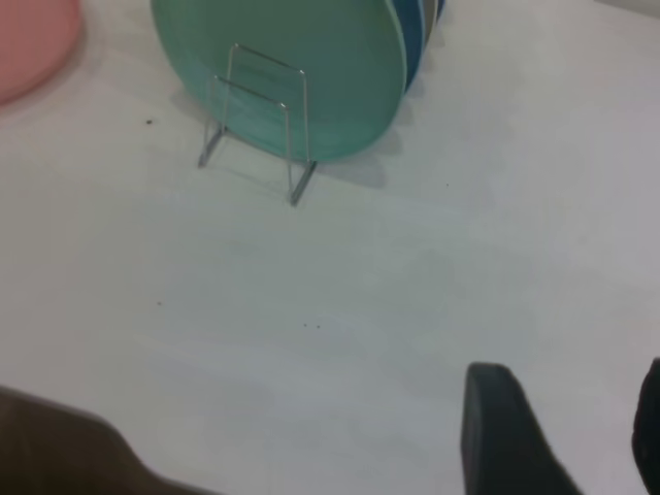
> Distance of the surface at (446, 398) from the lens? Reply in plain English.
Somewhere near 0.437 m.
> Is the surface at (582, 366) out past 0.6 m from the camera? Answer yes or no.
no
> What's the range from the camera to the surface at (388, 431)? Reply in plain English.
About 0.421 m.
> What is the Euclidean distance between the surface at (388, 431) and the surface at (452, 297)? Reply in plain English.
About 0.117 m, straight-line.
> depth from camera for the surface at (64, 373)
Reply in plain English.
Close to 0.418 m.
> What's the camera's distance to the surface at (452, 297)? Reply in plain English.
0.480 m, roughly.
